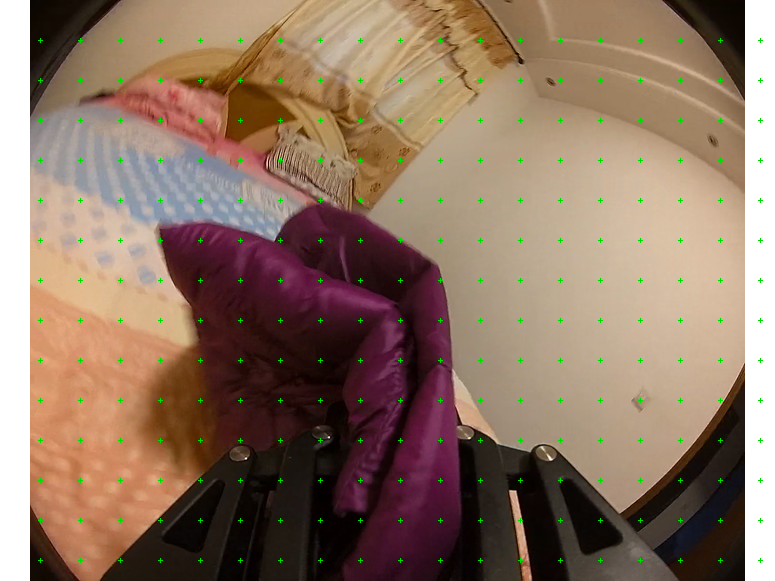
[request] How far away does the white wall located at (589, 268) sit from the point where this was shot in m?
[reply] 1.27 metres, roughly.
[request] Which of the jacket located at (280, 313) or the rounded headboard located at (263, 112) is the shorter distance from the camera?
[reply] That would be the jacket.
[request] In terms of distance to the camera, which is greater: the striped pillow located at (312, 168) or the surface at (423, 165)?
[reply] Looks like the surface at (423, 165).
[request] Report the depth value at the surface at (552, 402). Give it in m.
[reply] Close to 1.19 metres.
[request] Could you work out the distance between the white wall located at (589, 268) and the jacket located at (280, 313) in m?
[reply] I get 1.68 metres.
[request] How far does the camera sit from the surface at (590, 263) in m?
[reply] Close to 1.27 metres.
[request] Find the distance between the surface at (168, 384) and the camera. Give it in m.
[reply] Roughly 0.21 metres from the viewpoint.
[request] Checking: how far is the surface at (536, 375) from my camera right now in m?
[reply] Maybe 1.31 metres.
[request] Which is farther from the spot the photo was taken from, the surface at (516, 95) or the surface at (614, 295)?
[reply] The surface at (516, 95) is further away.
